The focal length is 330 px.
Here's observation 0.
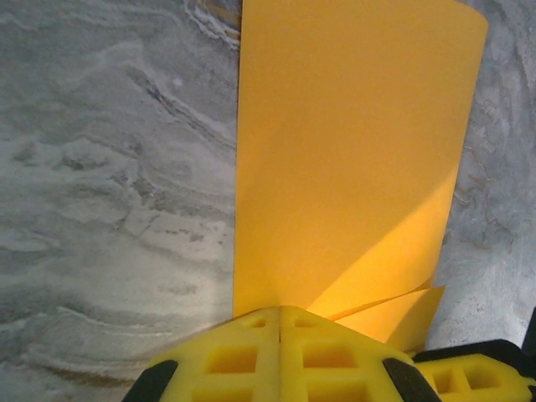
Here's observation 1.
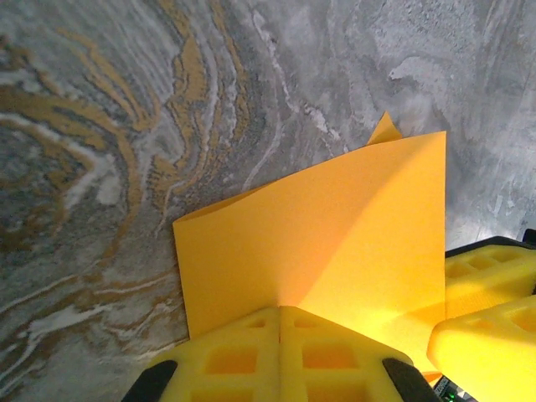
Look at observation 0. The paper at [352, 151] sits 98 millimeters from the camera.
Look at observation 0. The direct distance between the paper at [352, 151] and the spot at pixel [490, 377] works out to 93 millimeters.
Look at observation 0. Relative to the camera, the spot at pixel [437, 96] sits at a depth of 120 millimeters.
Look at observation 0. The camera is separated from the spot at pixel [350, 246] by 107 millimeters.
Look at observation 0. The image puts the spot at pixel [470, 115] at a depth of 139 millimeters.
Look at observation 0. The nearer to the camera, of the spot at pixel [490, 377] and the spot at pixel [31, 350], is the spot at pixel [31, 350].
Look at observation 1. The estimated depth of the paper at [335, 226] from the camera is 97 millimeters.
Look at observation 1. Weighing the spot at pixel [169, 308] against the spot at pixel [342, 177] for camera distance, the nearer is the spot at pixel [169, 308].
